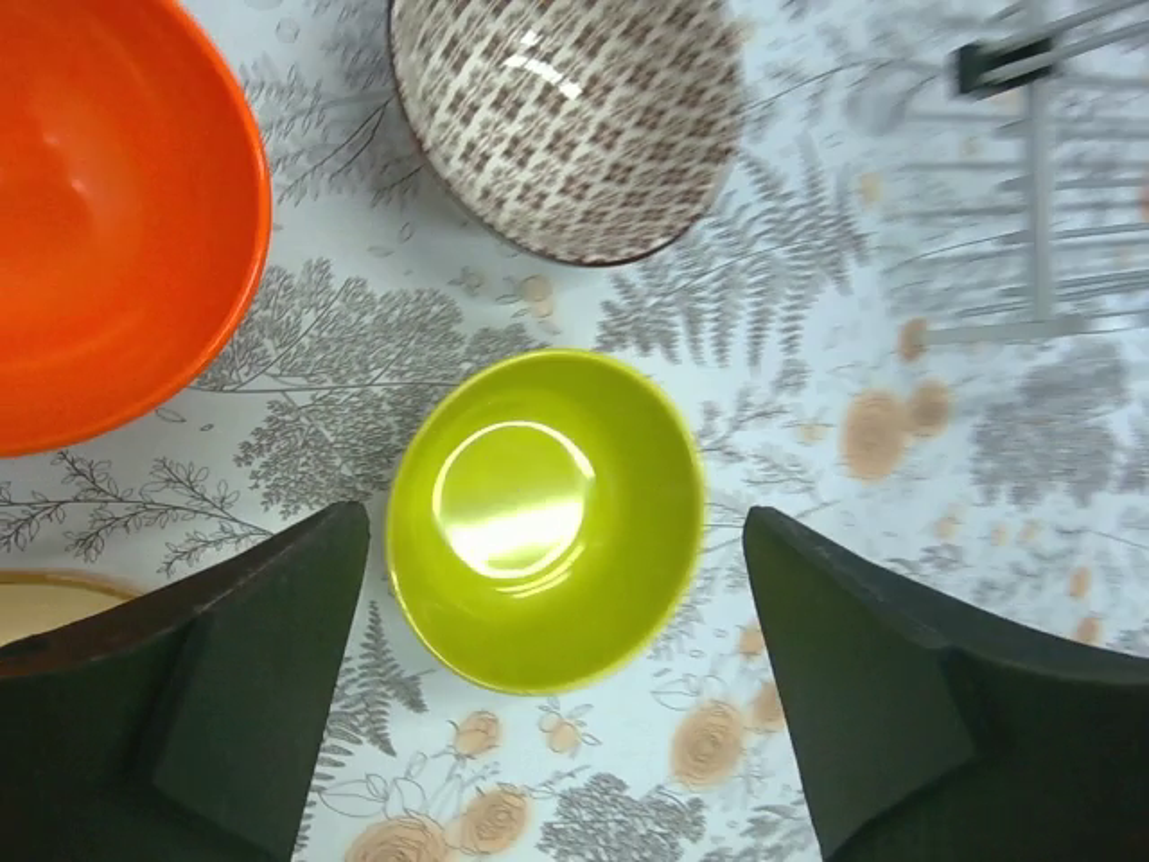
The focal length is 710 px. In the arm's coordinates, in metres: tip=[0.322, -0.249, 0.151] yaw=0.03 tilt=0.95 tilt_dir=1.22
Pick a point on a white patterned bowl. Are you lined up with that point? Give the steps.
White patterned bowl: at (566, 123)
Going straight down, the gripper lands at: (418, 483)
Offset right in the picture ≈ 0.055 m
Offset up in the picture ≈ 0.131 m
Picture right, in the arm's axes = (cos(yaw), sin(yaw)) = (cos(0.03), sin(0.03)) = (1.000, 0.030)
Picture up, in the arm's axes = (-sin(yaw), cos(yaw)) = (-0.030, 1.000)
Move = offset right × picture right + offset up × picture up = 0.055 × (1.000, 0.030) + 0.131 × (-0.030, 1.000) = (0.051, 0.133) m
Target = tip + move = (0.322, -0.249) + (0.051, 0.133) = (0.373, -0.116) m
Length of the move = √(0.051² + 0.133²) = 0.142 m
Lined up (within 0.02 m)? 0.142 ≥ 0.02, so no
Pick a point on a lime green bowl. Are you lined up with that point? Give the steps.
Lime green bowl: at (543, 518)
Going straight down, the gripper lands at: (418, 483)
Offset right in the picture ≈ 0.054 m
Offset up in the picture ≈ -0.017 m
Picture right, in the arm's axes = (cos(yaw), sin(yaw)) = (cos(0.03), sin(0.03)) = (1.000, 0.030)
Picture up, in the arm's axes = (-sin(yaw), cos(yaw)) = (-0.030, 1.000)
Move = offset right × picture right + offset up × picture up = 0.054 × (1.000, 0.030) + (-0.017) × (-0.030, 1.000) = (0.055, -0.015) m
Target = tip + move = (0.322, -0.249) + (0.055, -0.015) = (0.377, -0.264) m
Length of the move = √(0.055² + (-0.015)²) = 0.057 m
Lined up (within 0.02 m)? 0.057 ≥ 0.02, so no
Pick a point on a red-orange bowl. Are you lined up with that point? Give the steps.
Red-orange bowl: at (99, 216)
Going straight down, the gripper lands at: (418, 483)
Offset right in the picture ≈ -0.089 m
Offset up in the picture ≈ 0.071 m
Picture right, in the arm's axes = (cos(yaw), sin(yaw)) = (cos(0.03), sin(0.03)) = (1.000, 0.030)
Picture up, in the arm's axes = (-sin(yaw), cos(yaw)) = (-0.030, 1.000)
Move = offset right × picture right + offset up × picture up = -0.089 × (1.000, 0.030) + 0.071 × (-0.030, 1.000) = (-0.091, 0.068) m
Target = tip + move = (0.322, -0.249) + (-0.091, 0.068) = (0.231, -0.181) m
Length of the move = √((-0.091)² + 0.068²) = 0.114 m
Lined up (within 0.02 m)? 0.114 ≥ 0.02, so no
